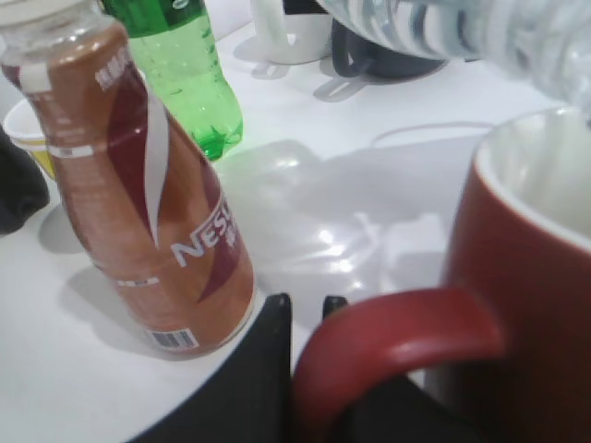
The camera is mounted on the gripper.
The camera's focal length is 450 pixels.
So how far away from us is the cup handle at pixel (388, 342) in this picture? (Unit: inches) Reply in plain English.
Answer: That's 2.8 in.
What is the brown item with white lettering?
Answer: A bottle
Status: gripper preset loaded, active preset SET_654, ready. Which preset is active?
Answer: The active preset is SET_654.
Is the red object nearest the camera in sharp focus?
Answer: No, it's blurry
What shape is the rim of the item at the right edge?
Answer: The rim is rounded, like a circle seen at an angle.
